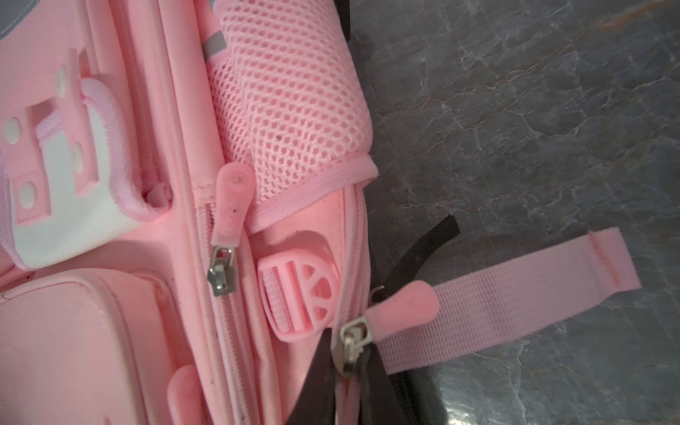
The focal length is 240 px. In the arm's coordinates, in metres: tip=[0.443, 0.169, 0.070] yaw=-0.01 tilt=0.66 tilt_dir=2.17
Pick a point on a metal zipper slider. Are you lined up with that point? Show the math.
Metal zipper slider: at (350, 345)
Spot straight below the gripper: (383, 302)
Error right in the image ~ 0.008 m (measured in the arm's xy plane; from this camera angle, the point appears left of the landing spot)
Error up in the image ~ 0.007 m (measured in the arm's xy plane; from this camera angle, the point appears below the landing spot)
Image right, in the arm's axes = (cos(yaw), sin(yaw)) = (cos(-0.01), sin(-0.01)) = (1.000, -0.010)
Image up, in the arm's axes = (-sin(yaw), cos(yaw)) = (0.010, 1.000)
Move = error right * image right + error up * image up = 0.008 * (1.000, -0.010) + 0.007 * (0.010, 1.000) = (0.008, 0.007) m
Target = tip + move = (0.443, 0.169) + (0.008, 0.007) = (0.451, 0.176) m
Length of the move = sqrt(0.008**2 + 0.007**2) = 0.011 m
Lined up (within 0.02 m)? 0.011 < 0.02, so yes
